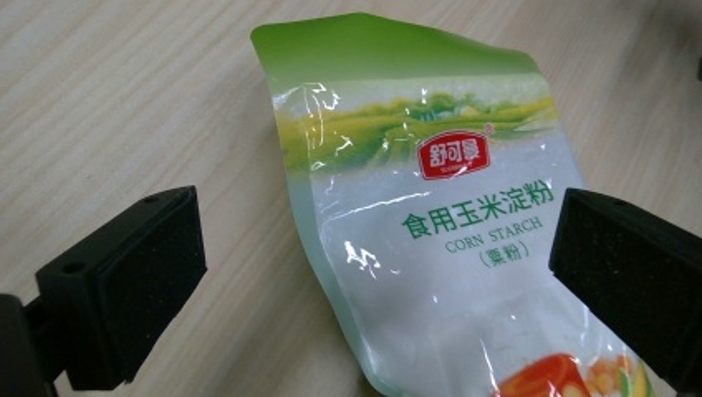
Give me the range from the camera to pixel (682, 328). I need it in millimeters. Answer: ~62 mm
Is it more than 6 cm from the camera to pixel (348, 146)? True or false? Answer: true
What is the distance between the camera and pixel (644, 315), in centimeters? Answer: ~6.9 cm
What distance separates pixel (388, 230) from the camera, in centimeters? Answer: ~13.6 cm
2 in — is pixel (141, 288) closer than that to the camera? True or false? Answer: false
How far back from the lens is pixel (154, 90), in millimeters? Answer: ~156 mm
